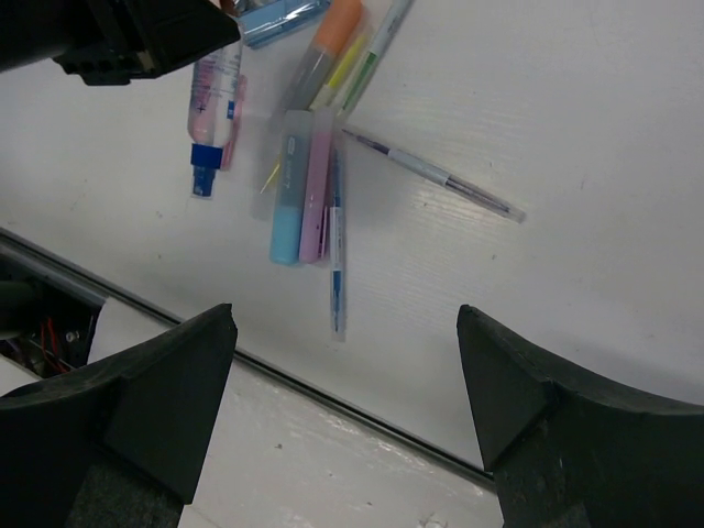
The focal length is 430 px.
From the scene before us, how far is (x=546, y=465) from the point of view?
7.8cm

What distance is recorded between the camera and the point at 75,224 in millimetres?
459

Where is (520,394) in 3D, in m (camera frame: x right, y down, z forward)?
(0.033, 0.028, 0.090)

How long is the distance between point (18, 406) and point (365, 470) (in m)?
0.290

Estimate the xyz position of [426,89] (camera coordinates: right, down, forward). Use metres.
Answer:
(0.046, -0.122, 0.306)

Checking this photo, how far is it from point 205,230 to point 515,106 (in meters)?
0.273

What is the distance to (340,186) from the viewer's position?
32.7cm

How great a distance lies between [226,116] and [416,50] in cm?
14.7

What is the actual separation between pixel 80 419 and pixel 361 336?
10.21 inches

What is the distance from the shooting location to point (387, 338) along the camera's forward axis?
0.314 m

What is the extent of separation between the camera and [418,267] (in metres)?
0.306

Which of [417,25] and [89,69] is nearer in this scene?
[89,69]

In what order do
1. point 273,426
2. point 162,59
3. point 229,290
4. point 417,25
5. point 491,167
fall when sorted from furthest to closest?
point 229,290, point 273,426, point 417,25, point 491,167, point 162,59

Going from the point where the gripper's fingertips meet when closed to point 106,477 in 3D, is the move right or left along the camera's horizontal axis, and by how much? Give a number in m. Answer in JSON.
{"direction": "left", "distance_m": 0.039}

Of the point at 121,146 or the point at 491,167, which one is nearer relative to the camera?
the point at 491,167

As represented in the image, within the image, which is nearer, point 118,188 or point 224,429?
point 224,429

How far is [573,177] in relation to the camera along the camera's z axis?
0.267m

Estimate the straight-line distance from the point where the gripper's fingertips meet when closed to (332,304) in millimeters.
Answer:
183

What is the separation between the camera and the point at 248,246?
366 mm

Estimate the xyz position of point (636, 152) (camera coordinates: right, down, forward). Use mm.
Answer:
(163, -64, 253)

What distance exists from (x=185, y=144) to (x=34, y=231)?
24.1cm

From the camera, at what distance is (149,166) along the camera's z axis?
416mm

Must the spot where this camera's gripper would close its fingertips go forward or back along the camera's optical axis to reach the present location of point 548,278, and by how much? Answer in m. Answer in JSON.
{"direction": "forward", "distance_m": 0.122}

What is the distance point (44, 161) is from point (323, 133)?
36.8 cm

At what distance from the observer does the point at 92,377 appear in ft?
0.274

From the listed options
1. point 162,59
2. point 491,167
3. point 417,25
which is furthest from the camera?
point 417,25

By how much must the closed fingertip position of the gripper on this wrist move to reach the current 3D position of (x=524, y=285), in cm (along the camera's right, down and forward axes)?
(11.0, -0.3, 12.8)
